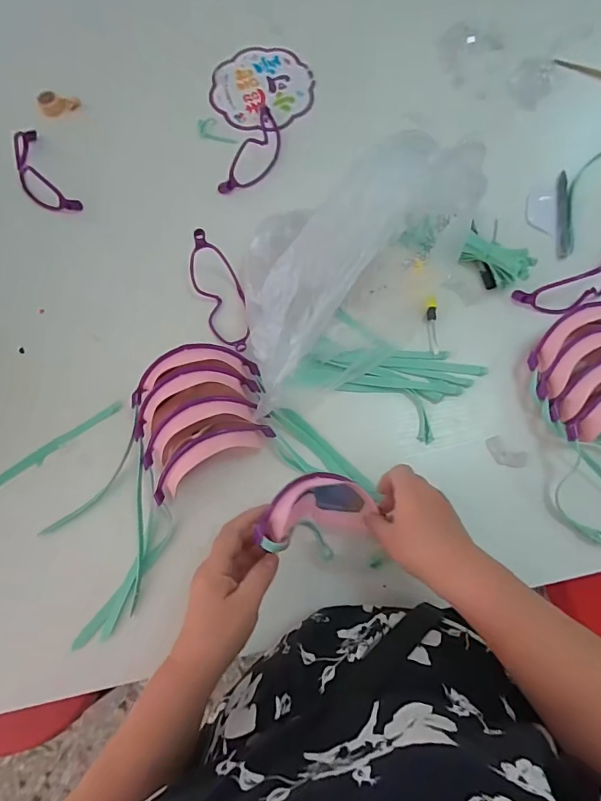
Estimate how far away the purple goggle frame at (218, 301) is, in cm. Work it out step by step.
Edge pixels: (194, 231), (243, 351)
Real span parallel to the image plane ≈ 17.1 cm
Apparent span = √((243 − 194)² + (351 − 231)²) = 130 px
Focal length ≈ 440 px
Distance from the camera = focal length × real span / apparent span = 440 × 17.1 / 130 = 57.9 cm
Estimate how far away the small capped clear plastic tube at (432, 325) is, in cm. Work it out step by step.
Edge pixels: (430, 296), (433, 353)
Real span parallel to the image plane ≈ 7.5 cm
Apparent span = √((433 − 430)² + (353 − 296)²) = 57 px
Distance from the camera = focal length × real span / apparent span = 440 × 7.5 / 57 = 57.9 cm
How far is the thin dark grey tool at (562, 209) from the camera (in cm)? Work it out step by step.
Edge pixels: (562, 170), (562, 259)
Real span parallel to the image plane ≈ 12.6 cm
Apparent span = 259 − 170 = 89 px
Distance from the camera = focal length × real span / apparent span = 440 × 12.6 / 89 = 62.3 cm
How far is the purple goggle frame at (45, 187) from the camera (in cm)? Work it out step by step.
Edge pixels: (16, 131), (68, 213)
Real span parallel to the image plane ≈ 14.4 cm
Apparent span = √((68 − 16)² + (213 − 131)²) = 97 px
Distance from the camera = focal length × real span / apparent span = 440 × 14.4 / 97 = 65.3 cm
